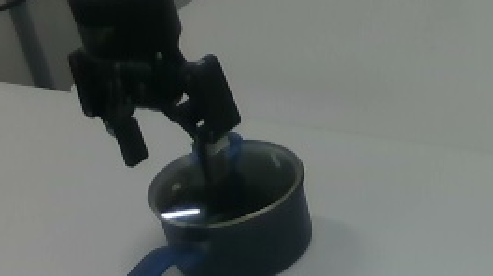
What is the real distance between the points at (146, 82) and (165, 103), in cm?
2.1
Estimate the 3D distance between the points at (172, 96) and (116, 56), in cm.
5.4
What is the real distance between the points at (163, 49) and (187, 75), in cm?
3.1
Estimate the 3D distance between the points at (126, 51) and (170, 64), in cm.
3.6
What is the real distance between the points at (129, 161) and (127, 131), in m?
0.025
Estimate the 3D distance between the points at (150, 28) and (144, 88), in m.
0.052
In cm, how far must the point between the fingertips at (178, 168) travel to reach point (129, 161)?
4.6
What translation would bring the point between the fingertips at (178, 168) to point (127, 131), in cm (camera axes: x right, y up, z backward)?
-4.3, 3.1, -0.7
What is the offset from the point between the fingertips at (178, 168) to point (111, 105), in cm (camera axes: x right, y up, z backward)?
-4.8, 5.0, 2.6
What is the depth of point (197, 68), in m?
0.846
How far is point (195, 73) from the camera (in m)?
0.841
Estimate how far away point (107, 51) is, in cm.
84.3
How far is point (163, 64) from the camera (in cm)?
85.7
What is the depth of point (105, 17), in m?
0.828
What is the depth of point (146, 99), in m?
0.890
